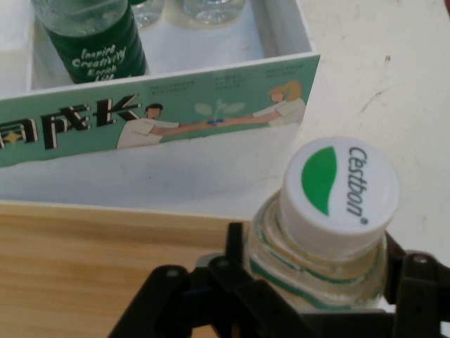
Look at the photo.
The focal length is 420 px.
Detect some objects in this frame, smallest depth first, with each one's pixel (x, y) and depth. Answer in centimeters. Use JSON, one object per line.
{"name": "green labeled bottle", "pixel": [95, 40], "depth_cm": 28.0}
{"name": "white and green box", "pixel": [257, 70], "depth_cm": 29.4}
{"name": "light wooden board", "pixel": [67, 273], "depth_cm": 30.3}

